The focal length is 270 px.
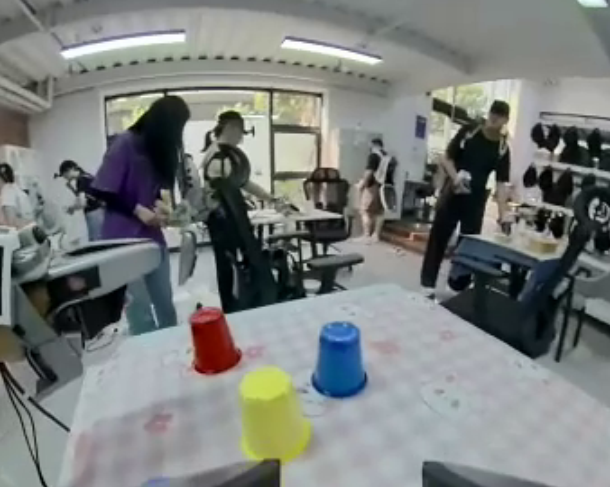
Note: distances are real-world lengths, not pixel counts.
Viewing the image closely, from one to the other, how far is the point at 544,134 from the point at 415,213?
3.617 m

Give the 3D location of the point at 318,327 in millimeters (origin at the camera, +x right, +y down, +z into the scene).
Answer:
(21, 142, 453)

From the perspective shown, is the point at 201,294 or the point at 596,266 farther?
the point at 201,294

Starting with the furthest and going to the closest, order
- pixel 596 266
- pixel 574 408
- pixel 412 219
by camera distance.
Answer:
1. pixel 412 219
2. pixel 596 266
3. pixel 574 408

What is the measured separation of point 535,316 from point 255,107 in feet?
16.152

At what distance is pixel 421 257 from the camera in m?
3.711

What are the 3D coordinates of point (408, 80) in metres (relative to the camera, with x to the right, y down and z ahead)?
(1.651, -2.917, 4.487)

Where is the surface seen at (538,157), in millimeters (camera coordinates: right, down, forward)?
(2292, -1052, 2283)

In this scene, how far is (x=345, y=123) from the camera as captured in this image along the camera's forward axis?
496.8 centimetres

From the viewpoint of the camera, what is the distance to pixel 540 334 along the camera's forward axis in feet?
2.911

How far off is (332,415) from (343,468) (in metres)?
0.068

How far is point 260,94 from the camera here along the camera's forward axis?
4.673 metres

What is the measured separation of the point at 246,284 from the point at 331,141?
4.171 meters

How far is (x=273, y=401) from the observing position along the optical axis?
200mm

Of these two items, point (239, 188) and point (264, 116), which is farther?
point (264, 116)

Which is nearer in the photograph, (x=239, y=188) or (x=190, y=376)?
(x=190, y=376)

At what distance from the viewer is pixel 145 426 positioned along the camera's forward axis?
0.832 ft

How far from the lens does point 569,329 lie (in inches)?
66.85

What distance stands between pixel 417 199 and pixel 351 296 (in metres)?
5.660

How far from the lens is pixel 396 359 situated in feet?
1.151

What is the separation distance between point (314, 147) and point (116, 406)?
5238 millimetres

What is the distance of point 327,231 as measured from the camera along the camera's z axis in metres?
2.998

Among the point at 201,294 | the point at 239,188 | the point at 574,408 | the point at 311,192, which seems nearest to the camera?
the point at 574,408
